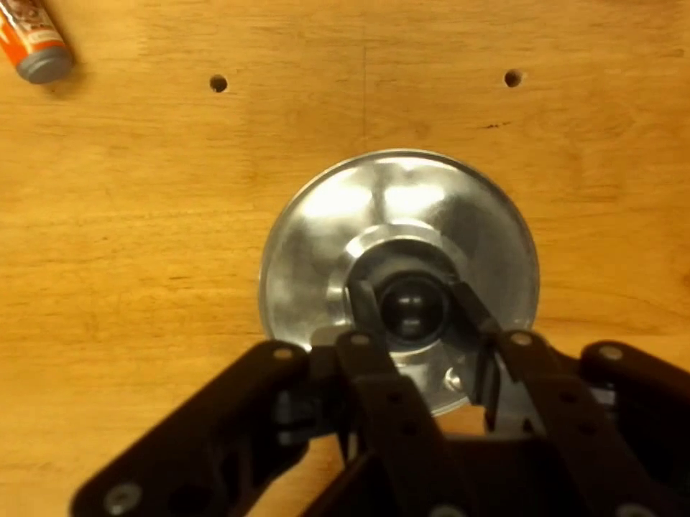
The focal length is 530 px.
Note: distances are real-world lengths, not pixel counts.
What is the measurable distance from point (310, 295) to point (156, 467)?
0.320 ft

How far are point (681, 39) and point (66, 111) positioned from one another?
333 millimetres

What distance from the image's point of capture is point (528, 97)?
0.290 m

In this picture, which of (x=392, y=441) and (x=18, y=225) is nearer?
(x=392, y=441)

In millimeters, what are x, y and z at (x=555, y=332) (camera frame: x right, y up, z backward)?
(120, -43, -309)

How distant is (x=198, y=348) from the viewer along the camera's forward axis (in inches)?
12.05

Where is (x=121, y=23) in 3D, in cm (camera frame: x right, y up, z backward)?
(-12.1, 12.8, -28.2)

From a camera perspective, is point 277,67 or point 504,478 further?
point 277,67

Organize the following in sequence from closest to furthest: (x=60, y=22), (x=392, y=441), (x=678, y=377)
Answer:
1. (x=392, y=441)
2. (x=678, y=377)
3. (x=60, y=22)

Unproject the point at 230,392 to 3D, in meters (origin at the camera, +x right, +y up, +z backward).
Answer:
(-0.023, -0.027, -0.105)

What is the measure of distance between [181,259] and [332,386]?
0.203 metres

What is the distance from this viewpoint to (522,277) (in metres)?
0.178

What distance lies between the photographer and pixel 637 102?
292mm

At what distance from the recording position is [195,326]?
304 mm

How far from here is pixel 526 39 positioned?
28.6 cm

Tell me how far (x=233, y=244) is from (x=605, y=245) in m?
0.209

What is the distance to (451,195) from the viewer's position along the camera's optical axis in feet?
0.570

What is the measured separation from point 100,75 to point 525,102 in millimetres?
232

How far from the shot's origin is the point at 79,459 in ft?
1.031

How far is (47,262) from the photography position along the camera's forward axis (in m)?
0.298

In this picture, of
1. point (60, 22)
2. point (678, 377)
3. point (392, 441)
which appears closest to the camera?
point (392, 441)

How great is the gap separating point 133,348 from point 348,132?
177 millimetres

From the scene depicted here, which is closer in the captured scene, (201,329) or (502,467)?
(502,467)
